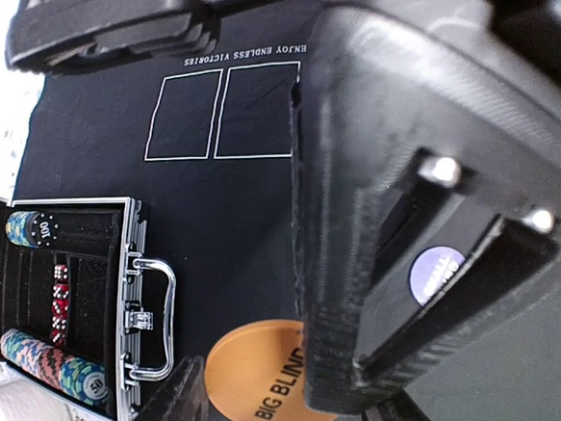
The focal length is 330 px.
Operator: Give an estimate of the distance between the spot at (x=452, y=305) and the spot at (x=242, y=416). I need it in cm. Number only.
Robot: 7.7
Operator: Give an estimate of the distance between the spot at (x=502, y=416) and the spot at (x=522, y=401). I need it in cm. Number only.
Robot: 2.0
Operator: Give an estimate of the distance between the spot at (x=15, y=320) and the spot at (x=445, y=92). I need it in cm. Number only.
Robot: 44.5
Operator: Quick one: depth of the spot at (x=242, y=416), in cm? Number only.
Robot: 9.5
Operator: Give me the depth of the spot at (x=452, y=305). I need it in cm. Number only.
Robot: 6.0
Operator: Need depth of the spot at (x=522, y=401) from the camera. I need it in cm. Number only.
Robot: 17.5
